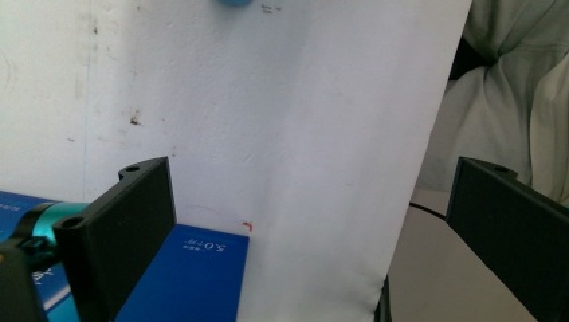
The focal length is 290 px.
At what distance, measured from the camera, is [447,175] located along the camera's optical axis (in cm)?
39.6

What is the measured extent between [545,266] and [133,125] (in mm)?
268

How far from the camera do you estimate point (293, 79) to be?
24.5 cm

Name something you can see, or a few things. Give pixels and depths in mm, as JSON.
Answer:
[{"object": "box", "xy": [188, 275], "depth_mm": 206}]

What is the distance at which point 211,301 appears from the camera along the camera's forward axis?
0.189 meters

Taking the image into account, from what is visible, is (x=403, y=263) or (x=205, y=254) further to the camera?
(x=403, y=263)

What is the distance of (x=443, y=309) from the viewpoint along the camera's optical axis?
1.088 m

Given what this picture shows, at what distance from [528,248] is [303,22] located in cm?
21.6

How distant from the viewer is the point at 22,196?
0.256 meters

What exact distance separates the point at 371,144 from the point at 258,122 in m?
0.102

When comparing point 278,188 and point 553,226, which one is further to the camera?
point 278,188

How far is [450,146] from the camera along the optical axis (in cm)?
38.7

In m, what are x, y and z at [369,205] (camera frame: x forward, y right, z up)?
(0.273, 0.080, -0.042)

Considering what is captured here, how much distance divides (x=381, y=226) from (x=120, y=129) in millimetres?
252

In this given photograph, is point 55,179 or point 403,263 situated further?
point 403,263

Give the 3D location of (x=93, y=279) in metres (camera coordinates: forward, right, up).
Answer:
(0.062, -0.041, -0.025)

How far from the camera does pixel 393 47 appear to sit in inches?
9.53

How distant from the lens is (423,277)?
3.417ft
